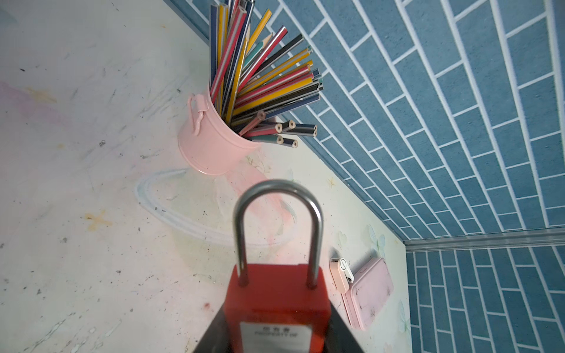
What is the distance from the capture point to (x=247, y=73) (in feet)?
0.784

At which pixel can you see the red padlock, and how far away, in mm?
(277, 302), 71 mm

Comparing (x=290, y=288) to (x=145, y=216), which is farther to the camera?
(x=145, y=216)

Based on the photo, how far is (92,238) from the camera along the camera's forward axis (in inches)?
8.28

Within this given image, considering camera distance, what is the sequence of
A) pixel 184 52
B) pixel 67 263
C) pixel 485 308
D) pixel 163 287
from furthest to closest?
pixel 485 308
pixel 184 52
pixel 163 287
pixel 67 263

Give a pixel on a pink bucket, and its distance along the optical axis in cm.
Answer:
[210, 143], 24.3 cm

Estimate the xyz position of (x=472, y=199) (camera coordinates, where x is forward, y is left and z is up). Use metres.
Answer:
(0.526, -0.527, -0.016)

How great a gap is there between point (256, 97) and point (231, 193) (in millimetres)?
147

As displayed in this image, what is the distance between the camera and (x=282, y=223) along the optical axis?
1.257 feet

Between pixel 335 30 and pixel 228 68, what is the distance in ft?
0.783

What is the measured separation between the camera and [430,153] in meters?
0.457

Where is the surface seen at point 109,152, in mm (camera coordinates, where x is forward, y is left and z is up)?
(238, 199, 46)

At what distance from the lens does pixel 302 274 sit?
0.081 meters

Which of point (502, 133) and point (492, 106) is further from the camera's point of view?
point (502, 133)

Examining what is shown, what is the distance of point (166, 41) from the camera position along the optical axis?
1.058 feet

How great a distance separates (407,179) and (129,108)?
620mm

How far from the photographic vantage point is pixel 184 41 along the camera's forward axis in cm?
34.3

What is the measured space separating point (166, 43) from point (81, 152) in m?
0.212

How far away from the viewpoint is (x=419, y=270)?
734 mm
